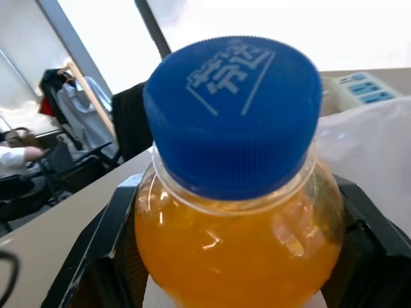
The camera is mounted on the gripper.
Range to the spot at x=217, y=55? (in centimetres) Maybe 6.1cm.
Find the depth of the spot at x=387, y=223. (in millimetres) Maybe 62mm.
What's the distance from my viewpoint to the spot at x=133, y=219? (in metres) About 0.068m from the camera.
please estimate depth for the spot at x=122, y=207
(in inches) Somewhere near 2.7in.
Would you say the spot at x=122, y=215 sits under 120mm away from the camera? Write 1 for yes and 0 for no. 1
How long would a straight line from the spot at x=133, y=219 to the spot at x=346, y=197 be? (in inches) The distance is about 2.3in.
